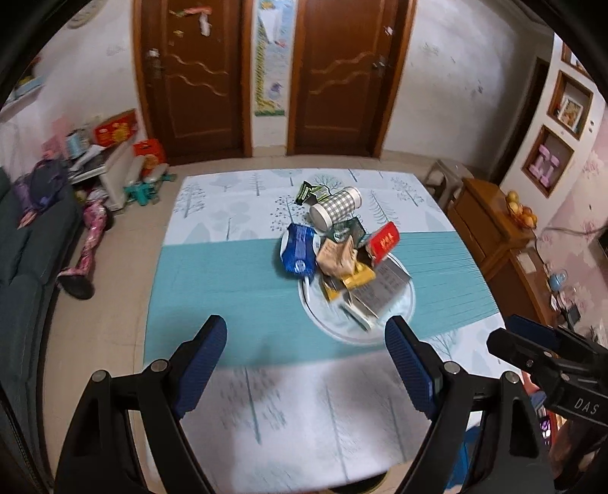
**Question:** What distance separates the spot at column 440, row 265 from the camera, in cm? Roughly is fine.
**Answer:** 42 cm

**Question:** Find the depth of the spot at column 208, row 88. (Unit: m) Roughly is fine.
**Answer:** 1.44 m

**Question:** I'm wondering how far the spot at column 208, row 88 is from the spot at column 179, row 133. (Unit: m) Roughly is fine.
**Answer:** 0.51 m

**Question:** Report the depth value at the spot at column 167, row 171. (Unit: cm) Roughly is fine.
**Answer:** 168 cm

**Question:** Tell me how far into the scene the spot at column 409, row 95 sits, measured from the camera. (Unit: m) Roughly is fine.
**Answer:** 1.58 m

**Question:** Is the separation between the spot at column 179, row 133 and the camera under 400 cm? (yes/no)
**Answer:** yes

